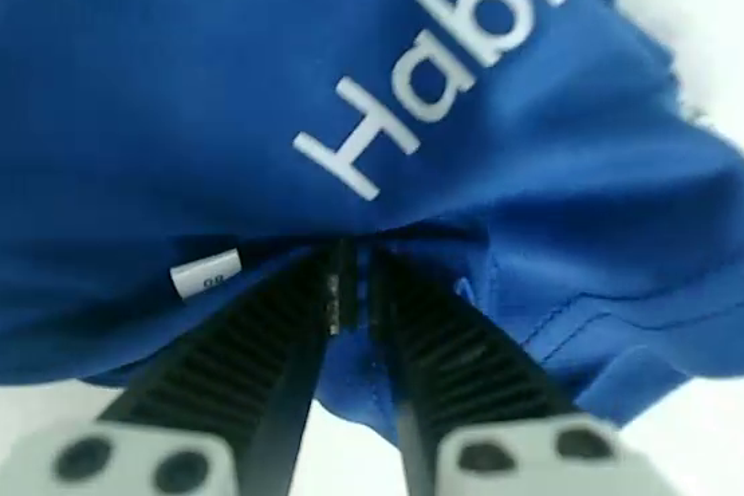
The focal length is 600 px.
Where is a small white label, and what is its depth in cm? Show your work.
Pixel: (204, 276)
Endpoints: (173, 285), (240, 263)
Size in pixels = sqrt((240 - 173)**2 + (285 - 263)**2) = 71 px
True size ~ 1.6 cm
Depth = focal length * true size / size in pixels = 600 * 1.6 / 71 = 13.5 cm
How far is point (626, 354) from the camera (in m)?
0.135
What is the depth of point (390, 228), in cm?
12.7
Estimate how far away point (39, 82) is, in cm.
11.7
